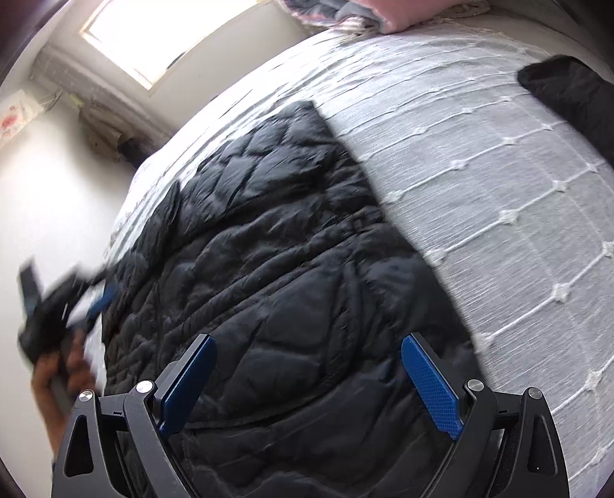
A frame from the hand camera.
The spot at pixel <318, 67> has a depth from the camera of 50.4 cm.
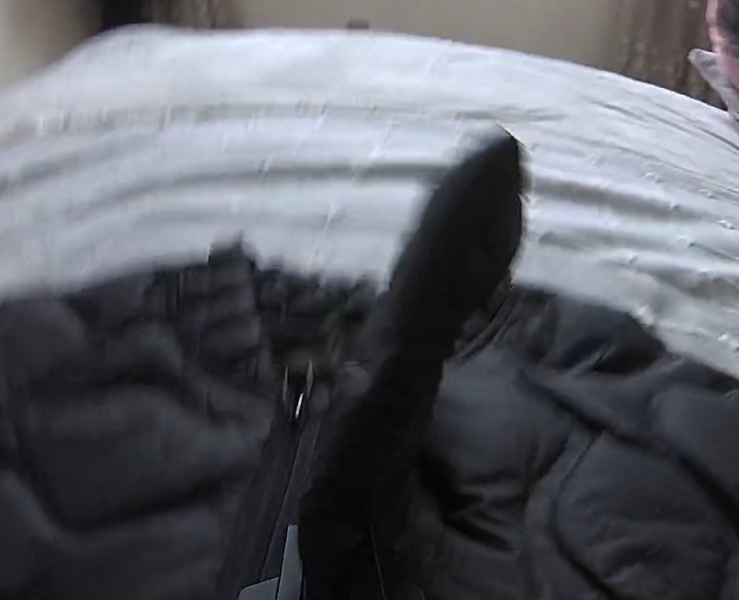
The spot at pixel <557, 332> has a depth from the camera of 22.3 cm.
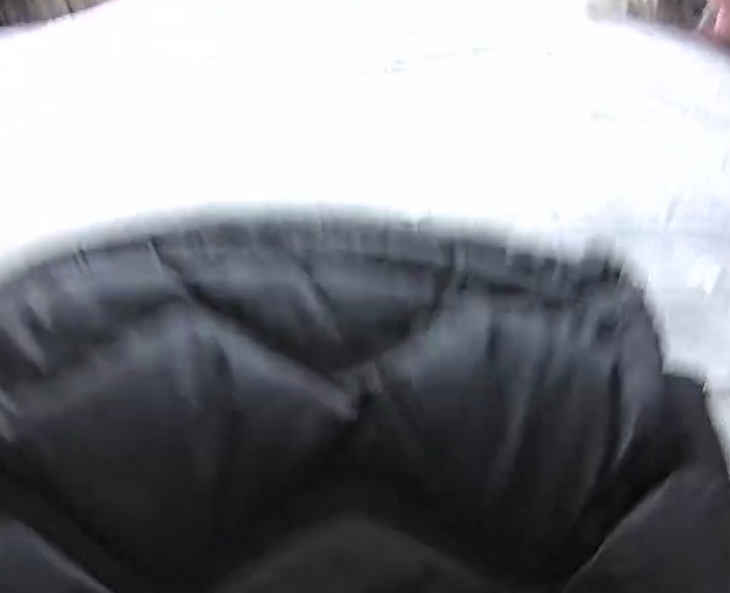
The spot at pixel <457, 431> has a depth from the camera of 13.2 cm.
